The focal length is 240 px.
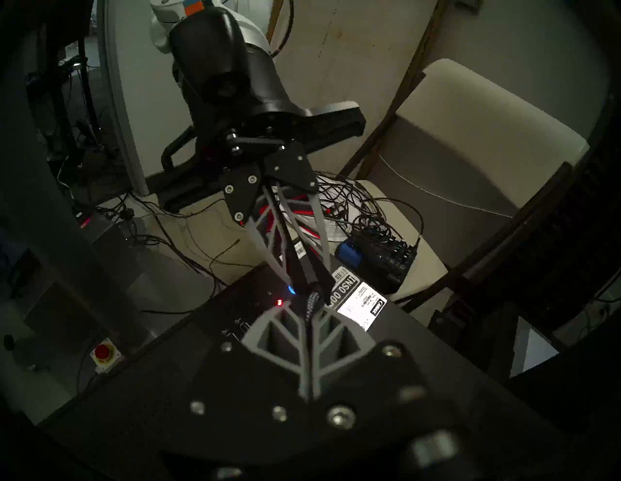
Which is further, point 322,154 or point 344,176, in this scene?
point 322,154

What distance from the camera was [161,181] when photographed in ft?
0.498

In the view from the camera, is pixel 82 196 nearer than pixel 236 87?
No

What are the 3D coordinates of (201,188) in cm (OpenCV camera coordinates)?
(-7.2, -3.2, 15.6)

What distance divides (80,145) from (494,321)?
2.198m

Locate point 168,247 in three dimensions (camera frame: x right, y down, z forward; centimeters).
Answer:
(-60.7, 5.5, 98.7)

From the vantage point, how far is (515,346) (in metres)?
0.606

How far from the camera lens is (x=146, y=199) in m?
1.172

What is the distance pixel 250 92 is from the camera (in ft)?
0.403

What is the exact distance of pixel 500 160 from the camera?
471 mm

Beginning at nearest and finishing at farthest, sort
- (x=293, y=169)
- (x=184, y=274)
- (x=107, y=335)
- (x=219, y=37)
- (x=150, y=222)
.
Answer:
(x=219, y=37)
(x=293, y=169)
(x=107, y=335)
(x=184, y=274)
(x=150, y=222)

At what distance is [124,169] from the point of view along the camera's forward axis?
127.7 centimetres

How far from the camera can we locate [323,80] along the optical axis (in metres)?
0.824

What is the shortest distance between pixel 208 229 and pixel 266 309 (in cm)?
102.3

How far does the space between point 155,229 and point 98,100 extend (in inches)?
72.70

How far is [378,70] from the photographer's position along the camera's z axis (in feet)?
2.317

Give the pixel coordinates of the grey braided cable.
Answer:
(311, 302)

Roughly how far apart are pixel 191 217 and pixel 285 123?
1.158 meters
